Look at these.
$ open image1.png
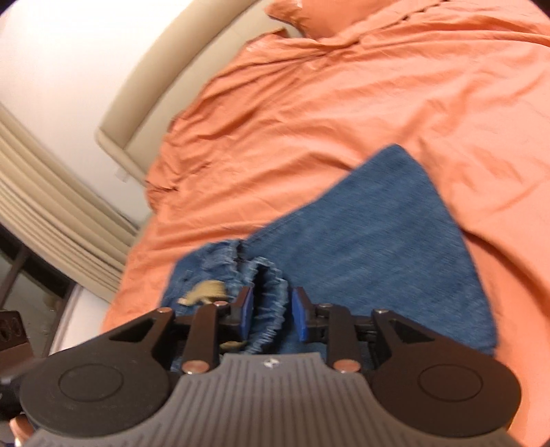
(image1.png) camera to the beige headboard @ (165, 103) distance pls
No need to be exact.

I'd estimate 112 centimetres.

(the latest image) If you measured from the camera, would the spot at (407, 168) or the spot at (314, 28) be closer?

Should be the spot at (407, 168).

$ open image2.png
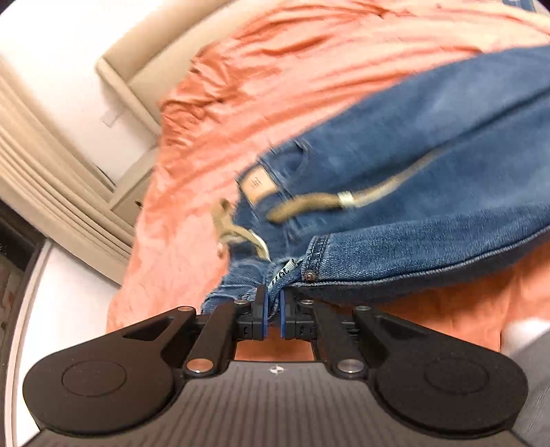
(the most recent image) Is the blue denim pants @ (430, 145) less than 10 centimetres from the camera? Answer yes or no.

no

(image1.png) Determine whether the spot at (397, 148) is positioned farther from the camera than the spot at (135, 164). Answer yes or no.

no

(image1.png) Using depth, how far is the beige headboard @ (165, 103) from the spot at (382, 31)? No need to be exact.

I get 107 centimetres.

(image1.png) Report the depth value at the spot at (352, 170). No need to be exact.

Its depth is about 30 centimetres.

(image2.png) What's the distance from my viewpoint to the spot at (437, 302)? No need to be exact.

I'd estimate 19 centimetres.

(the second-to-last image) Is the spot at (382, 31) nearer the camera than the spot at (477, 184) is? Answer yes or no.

no

